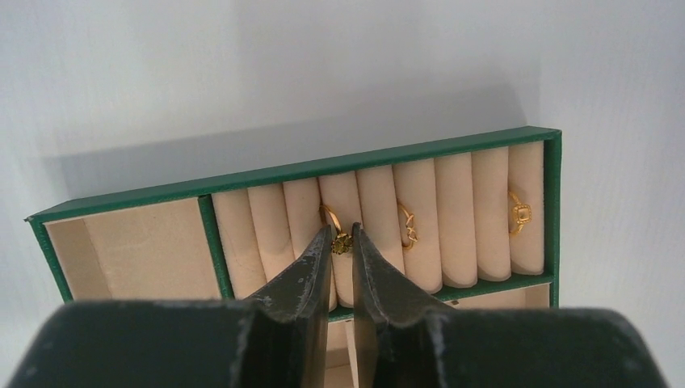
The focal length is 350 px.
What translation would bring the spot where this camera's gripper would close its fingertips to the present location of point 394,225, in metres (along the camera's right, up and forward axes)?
(0.024, 0.003, 0.007)

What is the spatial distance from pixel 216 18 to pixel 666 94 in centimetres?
20.8

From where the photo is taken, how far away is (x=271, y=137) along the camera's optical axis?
155 millimetres

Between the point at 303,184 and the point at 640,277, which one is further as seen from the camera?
the point at 640,277

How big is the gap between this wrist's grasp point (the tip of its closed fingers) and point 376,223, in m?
0.017

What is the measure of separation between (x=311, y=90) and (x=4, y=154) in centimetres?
13.5

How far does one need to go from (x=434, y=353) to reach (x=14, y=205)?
0.199 metres

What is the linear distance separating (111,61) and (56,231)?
7.7cm

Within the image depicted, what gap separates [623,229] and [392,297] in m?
0.169

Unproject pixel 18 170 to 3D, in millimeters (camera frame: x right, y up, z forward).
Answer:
(-143, 10, 151)

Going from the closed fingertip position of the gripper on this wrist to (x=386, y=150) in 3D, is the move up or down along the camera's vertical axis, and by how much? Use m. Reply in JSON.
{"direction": "up", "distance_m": 0.036}

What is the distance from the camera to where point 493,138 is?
0.151 m

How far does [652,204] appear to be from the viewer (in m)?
0.177

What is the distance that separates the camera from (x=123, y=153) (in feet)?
0.499

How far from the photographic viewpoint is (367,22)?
14.6cm

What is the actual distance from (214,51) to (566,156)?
0.553 feet

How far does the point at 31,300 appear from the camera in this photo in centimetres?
16.6

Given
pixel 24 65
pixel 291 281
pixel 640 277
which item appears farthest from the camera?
pixel 640 277

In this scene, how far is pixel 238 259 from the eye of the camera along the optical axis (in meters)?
0.158

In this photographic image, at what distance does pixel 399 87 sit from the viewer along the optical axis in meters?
0.154

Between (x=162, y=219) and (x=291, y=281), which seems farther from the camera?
(x=162, y=219)

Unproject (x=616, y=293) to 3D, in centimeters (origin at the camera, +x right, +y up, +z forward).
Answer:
(14.9, -5.4, 18.9)

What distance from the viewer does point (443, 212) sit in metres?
0.158

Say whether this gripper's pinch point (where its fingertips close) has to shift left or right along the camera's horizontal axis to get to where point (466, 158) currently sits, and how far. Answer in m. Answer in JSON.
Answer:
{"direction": "right", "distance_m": 0.054}

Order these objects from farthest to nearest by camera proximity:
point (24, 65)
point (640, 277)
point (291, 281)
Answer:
point (640, 277) > point (24, 65) > point (291, 281)

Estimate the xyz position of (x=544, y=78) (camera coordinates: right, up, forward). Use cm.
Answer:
(9.0, 5.3, 15.7)
